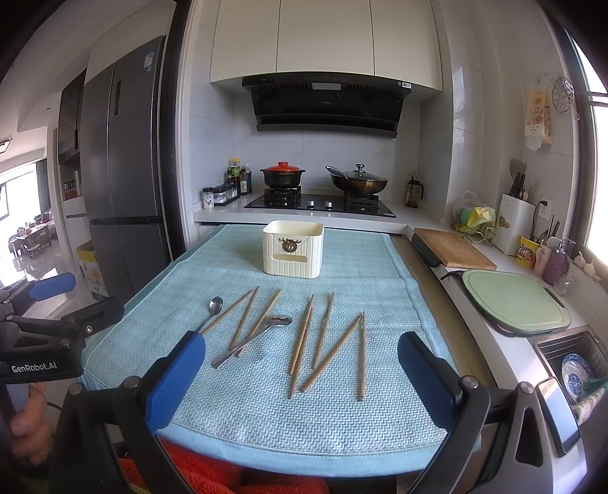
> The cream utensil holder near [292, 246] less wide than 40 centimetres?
Yes.
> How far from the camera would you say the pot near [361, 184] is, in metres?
1.104 metres, roughly.
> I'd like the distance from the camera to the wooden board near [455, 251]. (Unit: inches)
About 25.8 inches.
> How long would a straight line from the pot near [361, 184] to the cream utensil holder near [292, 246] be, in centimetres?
About 68.5 centimetres apart.
